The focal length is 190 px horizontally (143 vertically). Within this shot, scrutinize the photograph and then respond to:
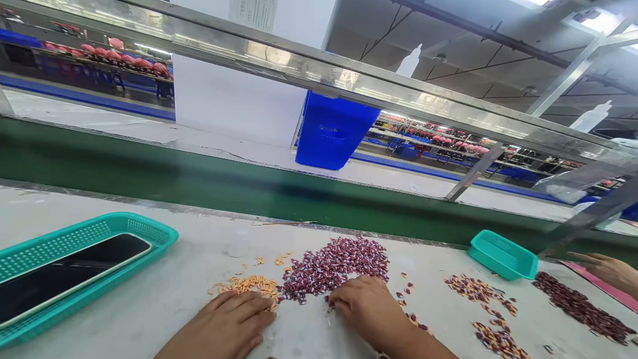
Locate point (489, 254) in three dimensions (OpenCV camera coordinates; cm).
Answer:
(51.4, 30.0, 56.2)

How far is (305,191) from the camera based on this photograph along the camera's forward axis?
741 millimetres

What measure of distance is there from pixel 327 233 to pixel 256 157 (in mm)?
611

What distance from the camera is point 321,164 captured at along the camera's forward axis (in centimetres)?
100.7

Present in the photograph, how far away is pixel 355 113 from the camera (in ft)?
2.800

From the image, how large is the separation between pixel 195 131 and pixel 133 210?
2.788 feet

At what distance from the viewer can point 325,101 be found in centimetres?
80.8

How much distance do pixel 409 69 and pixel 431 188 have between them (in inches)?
40.76

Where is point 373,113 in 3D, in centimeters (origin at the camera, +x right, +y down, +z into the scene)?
(25.7, -41.0, 85.7)

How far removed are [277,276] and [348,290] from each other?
0.143 metres

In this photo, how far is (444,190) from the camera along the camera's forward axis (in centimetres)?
119.5

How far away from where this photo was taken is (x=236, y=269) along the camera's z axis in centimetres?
37.1

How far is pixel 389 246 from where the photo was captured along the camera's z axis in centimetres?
53.4

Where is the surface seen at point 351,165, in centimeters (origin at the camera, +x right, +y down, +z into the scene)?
(22.4, -13.1, 126.8)

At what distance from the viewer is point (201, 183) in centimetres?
68.4

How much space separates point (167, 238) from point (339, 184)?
65.9cm

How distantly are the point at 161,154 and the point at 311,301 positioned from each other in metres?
0.851

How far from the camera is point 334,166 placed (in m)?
1.025
